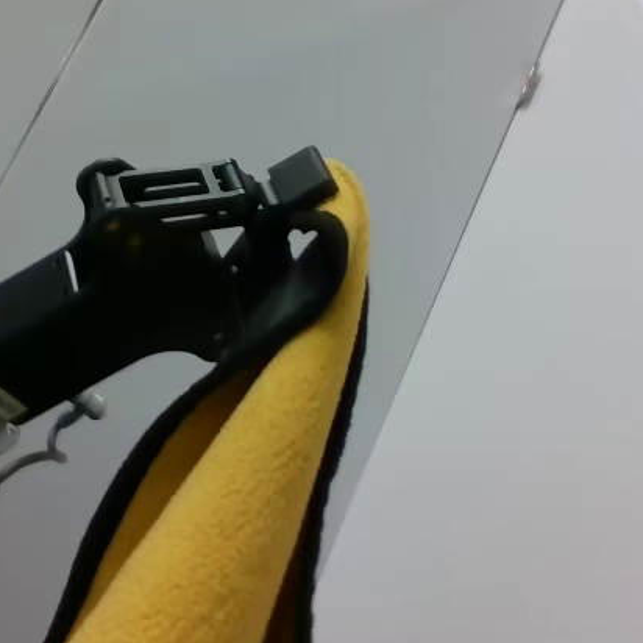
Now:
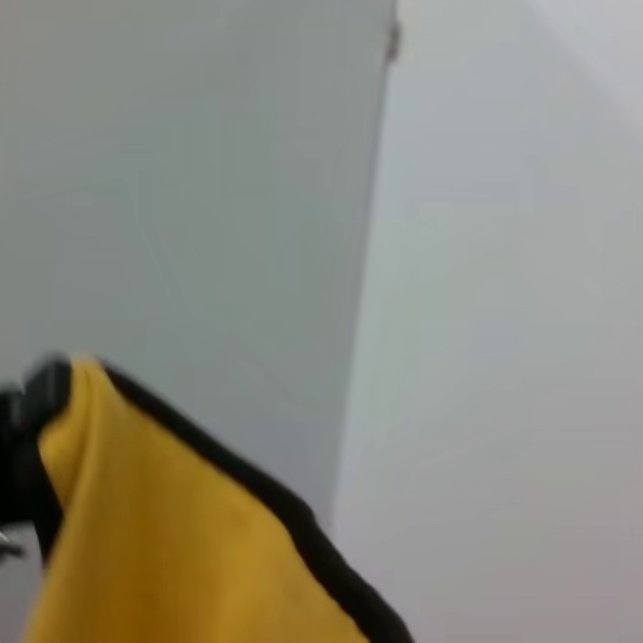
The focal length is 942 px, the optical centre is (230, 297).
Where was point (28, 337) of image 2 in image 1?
hidden
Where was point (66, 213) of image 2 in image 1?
[161, 165]
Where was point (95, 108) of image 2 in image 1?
[222, 68]
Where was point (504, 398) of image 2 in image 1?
[571, 497]
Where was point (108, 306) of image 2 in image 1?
hidden
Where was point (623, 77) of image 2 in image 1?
out of view
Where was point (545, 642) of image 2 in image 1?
out of view
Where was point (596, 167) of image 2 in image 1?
out of view
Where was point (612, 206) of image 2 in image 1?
out of view
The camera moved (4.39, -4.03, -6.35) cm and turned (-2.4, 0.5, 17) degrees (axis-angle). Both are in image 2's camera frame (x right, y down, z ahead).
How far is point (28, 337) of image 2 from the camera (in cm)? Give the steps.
Same point in image 1: hidden, so can't triangulate
Depth ≈ 74.6 cm
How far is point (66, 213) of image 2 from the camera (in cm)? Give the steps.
Same point in image 1: (161, 165)
Lens distortion: small
Corrected for the turn = (161, 165) rotated by (2.4, -0.5, -17) degrees = (111, 152)
Parallax in y = 152 - 213 = -61 px
Pixels from centre = 152 - 297 = -145 px
Depth = (focal length · move down - pixels from centre · move ahead) / parallax = (942 · (-4.03) - (-145) · (-6.35)) / (-61) = (-3796.26 - 920.75) / (-61) = -4717.01 / (-61) = 77.3 cm
